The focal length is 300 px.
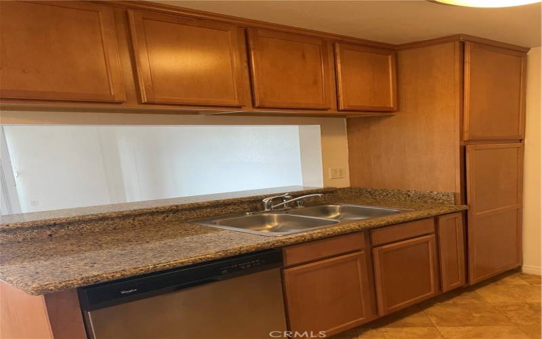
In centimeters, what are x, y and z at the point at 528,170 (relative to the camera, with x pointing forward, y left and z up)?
(266, -226, -1)

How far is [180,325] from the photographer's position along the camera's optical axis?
1.34m

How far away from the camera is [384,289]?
6.37ft

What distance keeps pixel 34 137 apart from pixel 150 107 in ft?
14.7

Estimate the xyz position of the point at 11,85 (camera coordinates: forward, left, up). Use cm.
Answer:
(130, 112, 36)

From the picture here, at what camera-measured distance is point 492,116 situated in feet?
7.86

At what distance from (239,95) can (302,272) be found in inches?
43.0

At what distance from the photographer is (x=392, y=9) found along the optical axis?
5.78ft

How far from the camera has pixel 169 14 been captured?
5.29 ft

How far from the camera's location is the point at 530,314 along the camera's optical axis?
210 cm

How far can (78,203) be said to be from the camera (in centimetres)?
520

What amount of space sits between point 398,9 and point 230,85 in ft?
3.53

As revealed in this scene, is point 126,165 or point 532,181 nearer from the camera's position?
point 532,181

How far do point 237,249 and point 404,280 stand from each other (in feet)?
4.16

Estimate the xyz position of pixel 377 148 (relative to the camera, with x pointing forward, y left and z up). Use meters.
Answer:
(2.63, -0.93, 0.19)

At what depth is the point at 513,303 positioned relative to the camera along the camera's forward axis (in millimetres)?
2246

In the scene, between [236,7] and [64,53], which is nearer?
[64,53]

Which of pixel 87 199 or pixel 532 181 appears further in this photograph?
pixel 87 199

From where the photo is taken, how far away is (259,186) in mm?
3648

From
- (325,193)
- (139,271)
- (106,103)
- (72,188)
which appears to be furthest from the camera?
(72,188)

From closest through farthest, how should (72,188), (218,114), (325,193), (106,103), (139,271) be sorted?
(139,271) < (106,103) < (218,114) < (325,193) < (72,188)

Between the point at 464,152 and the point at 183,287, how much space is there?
2180mm

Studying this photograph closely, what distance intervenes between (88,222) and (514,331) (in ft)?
8.96
